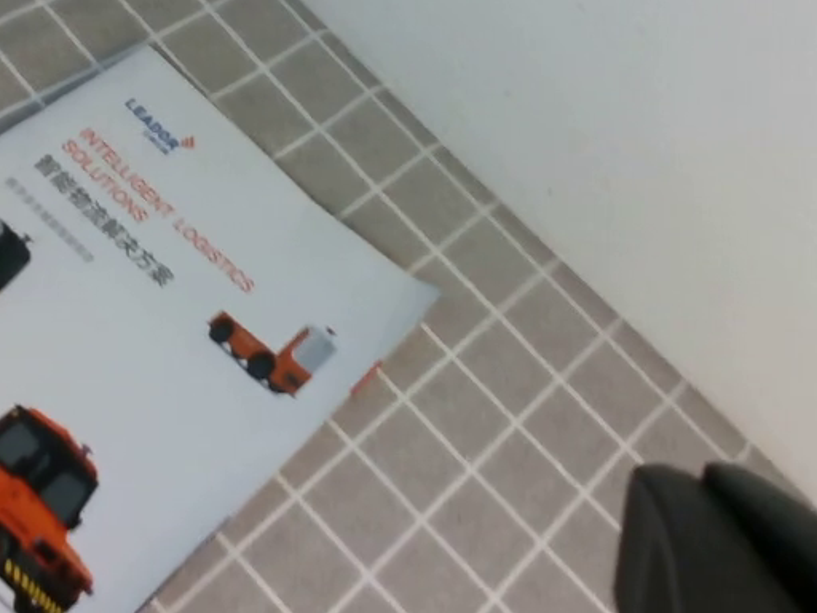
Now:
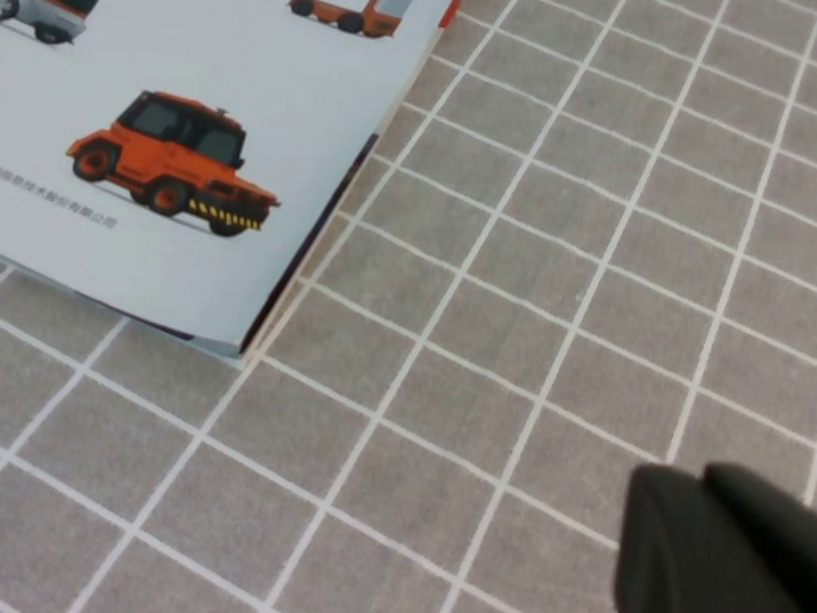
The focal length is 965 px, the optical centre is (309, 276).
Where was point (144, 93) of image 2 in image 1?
[16, 408]
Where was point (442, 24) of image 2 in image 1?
[353, 390]
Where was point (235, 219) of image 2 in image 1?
[42, 598]
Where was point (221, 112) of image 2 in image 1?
[84, 450]
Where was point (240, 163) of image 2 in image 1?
[76, 523]
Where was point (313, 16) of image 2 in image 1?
[227, 346]
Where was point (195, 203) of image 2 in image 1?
[11, 566]
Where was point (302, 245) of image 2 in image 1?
out of view
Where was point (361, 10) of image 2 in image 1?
[278, 351]
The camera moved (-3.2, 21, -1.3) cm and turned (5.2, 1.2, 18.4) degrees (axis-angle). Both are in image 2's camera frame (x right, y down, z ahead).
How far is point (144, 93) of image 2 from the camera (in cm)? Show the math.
Match in image 1: (16, 408)
Lens distortion: small
Corrected for the turn = (16, 408) rotated by (-5.2, -1.2, -18.4) degrees = (60, 590)
Shift in y = 590 - 93 = 497 px
Pixels from centre = 590 - 276 = 314 px
Depth = (focal length × move down - pixels from centre × move ahead) / shift = (965 × 21 - 314 × (-1.3)) / 497 = (20265 - (-408.2)) / 497 = 20673.2 / 497 = 41.6 cm
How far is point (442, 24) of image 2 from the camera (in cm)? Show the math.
Match in image 1: (353, 390)
Lens distortion: small
Corrected for the turn = (353, 390) rotated by (-5.2, -1.2, -18.4) degrees = (382, 461)
Shift in y = 461 - 24 = 437 px
Pixels from centre = 461 - 276 = 185 px
Depth = (focal length × move down - pixels from centre × move ahead) / shift = (965 × 21 - 185 × (-1.3)) / 437 = (20265 - (-240.5)) / 437 = 20505.5 / 437 = 46.9 cm
